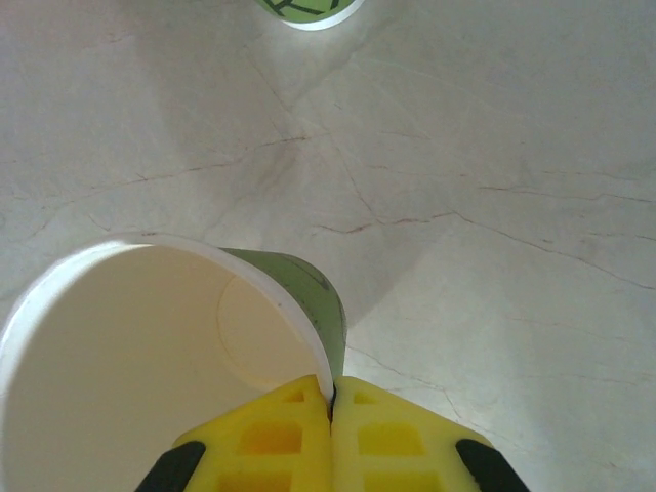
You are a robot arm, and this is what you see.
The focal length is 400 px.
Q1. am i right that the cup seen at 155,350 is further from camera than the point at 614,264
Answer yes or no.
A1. no

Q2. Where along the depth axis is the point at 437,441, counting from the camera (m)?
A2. 0.063 m

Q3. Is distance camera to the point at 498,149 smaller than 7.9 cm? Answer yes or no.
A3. no

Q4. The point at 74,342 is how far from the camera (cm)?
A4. 10.8 cm

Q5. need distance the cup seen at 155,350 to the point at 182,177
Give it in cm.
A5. 11.7 cm

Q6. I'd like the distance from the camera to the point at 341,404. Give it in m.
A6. 0.075 m

